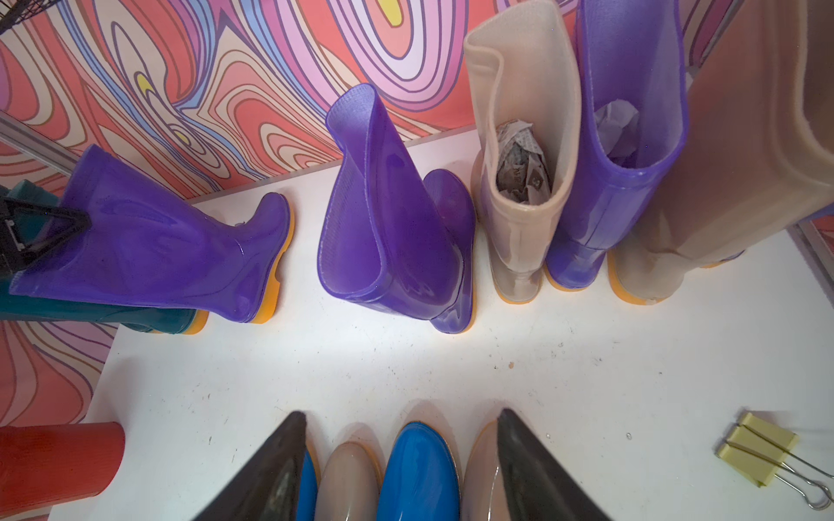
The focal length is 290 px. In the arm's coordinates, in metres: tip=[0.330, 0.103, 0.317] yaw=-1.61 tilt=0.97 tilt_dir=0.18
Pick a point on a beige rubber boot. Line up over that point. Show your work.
Beige rubber boot: pixel (517, 49)
Going straight down, the gripper lands at: (477, 424)
Error right in the image ~ 0.072 m
Error up in the image ~ 0.231 m
Image right, in the arm's axes = (cos(yaw), sin(yaw)) = (cos(-1.61), sin(-1.61)) = (-0.039, -0.999)
Image up, in the arm's axes = (-sin(yaw), cos(yaw)) = (0.999, -0.039)
Move = error right * image right + error up * image up = 0.072 * (-0.039, -0.999) + 0.231 * (0.999, -0.039) = (0.228, -0.081) m
Target = tip + move = (0.330, 0.103) + (0.228, -0.081) = (0.558, 0.022) m
Distance to move = sqrt(0.228**2 + (-0.081)**2) = 0.242 m
Lined up already (within 0.02 m)? 0.242 >= 0.02, so no
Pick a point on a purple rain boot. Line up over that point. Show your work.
Purple rain boot: pixel (398, 230)
Going straight down, the gripper lands at: (477, 424)
Error right in the image ~ -0.021 m
Error up in the image ~ 0.105 m
Image right, in the arm's axes = (cos(yaw), sin(yaw)) = (cos(-1.61), sin(-1.61)) = (-0.039, -0.999)
Image up, in the arm's axes = (-sin(yaw), cos(yaw)) = (0.999, -0.039)
Move = error right * image right + error up * image up = -0.021 * (-0.039, -0.999) + 0.105 * (0.999, -0.039) = (0.106, 0.017) m
Target = tip + move = (0.330, 0.103) + (0.106, 0.017) = (0.436, 0.120) m
Distance to move = sqrt(0.106**2 + 0.017**2) = 0.107 m
Lined up already (within 0.02 m)? 0.107 >= 0.02, so no
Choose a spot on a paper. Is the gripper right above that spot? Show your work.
Paper: pixel (522, 181)
Going straight down, the gripper lands at: (477, 424)
Error right in the image ~ 0.070 m
Error up in the image ~ 0.175 m
Image right, in the arm's axes = (cos(yaw), sin(yaw)) = (cos(-1.61), sin(-1.61)) = (-0.039, -0.999)
Image up, in the arm's axes = (-sin(yaw), cos(yaw)) = (0.999, -0.039)
Move = error right * image right + error up * image up = 0.070 * (-0.039, -0.999) + 0.175 * (0.999, -0.039) = (0.172, -0.077) m
Target = tip + move = (0.330, 0.103) + (0.172, -0.077) = (0.502, 0.026) m
Distance to move = sqrt(0.172**2 + (-0.077)**2) = 0.188 m
Lined up (within 0.02 m)? 0.188 >= 0.02, so no
